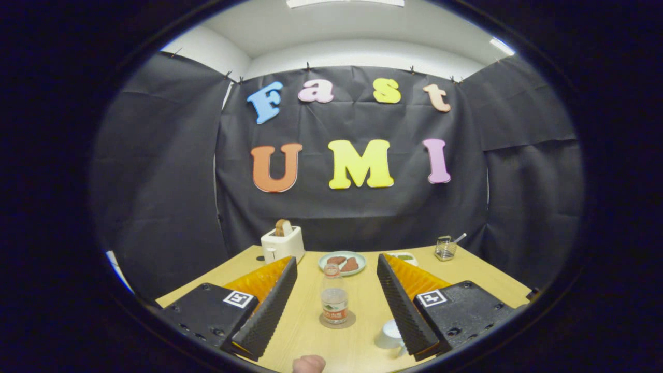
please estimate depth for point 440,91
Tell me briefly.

61.6 cm from the camera.

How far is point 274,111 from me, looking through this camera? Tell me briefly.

That's 69.9 cm.

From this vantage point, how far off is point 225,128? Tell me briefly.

About 72.4 cm.

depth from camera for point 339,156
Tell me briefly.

Depth: 73.6 cm.

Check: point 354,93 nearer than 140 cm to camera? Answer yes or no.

Yes

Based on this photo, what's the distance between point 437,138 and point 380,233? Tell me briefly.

About 60.4 cm apart.

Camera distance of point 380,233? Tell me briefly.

About 79.6 cm.

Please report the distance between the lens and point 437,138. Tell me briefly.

Somewhere near 66.9 cm.

